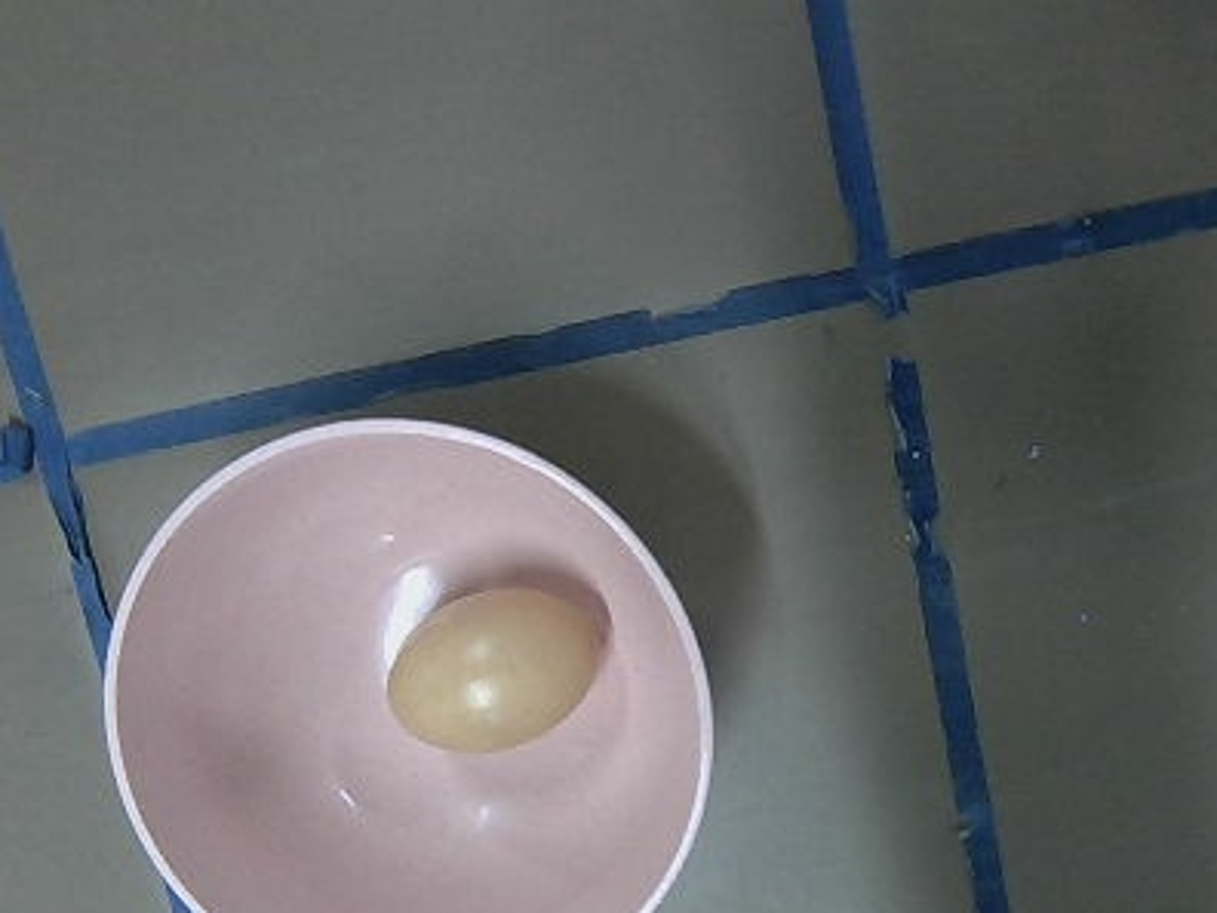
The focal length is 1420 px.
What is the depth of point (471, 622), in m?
0.37
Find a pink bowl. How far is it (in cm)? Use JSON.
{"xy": [394, 871], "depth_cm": 39.8}
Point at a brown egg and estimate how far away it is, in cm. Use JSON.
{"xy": [502, 662], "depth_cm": 37.2}
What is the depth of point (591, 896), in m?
0.37
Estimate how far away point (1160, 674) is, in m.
0.40
